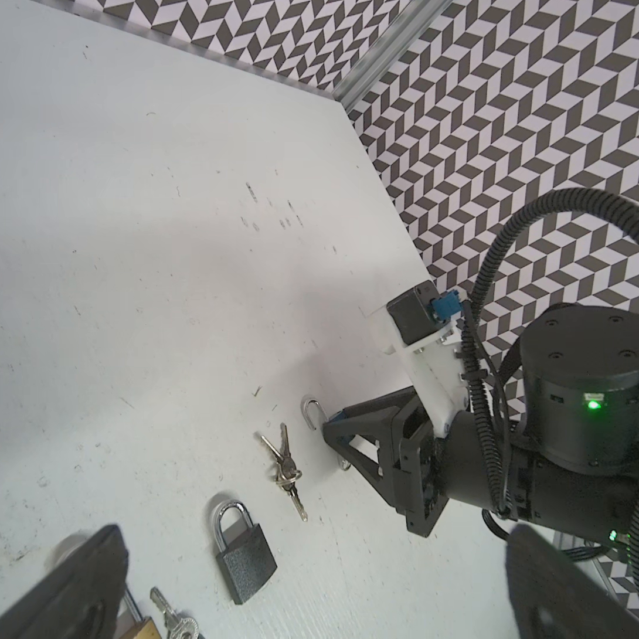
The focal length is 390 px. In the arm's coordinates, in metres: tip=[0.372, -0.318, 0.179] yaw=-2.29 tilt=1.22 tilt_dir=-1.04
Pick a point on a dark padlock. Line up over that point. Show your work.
Dark padlock: at (248, 564)
Going straight down, the gripper lands at: (93, 593)
Gap right in the picture: about 0.081 m
Gap up in the picture: about 0.017 m
Picture right, in the arm's axes = (cos(yaw), sin(yaw)) = (cos(-2.29), sin(-2.29)) = (-0.659, -0.752)
Picture up, in the arm's axes = (-sin(yaw), cos(yaw)) = (0.752, -0.659)
Move = gap right * picture right + gap up * picture up = 0.081 * (-0.659, -0.752) + 0.017 * (0.752, -0.659) = (-0.041, -0.072) m
Target = tip + move = (0.372, -0.318) + (-0.041, -0.072) = (0.331, -0.390) m
Distance to move = sqrt((-0.041)^2 + (-0.072)^2) = 0.083 m
Lined up before the move (within 0.02 m)? 0.083 >= 0.02, so no
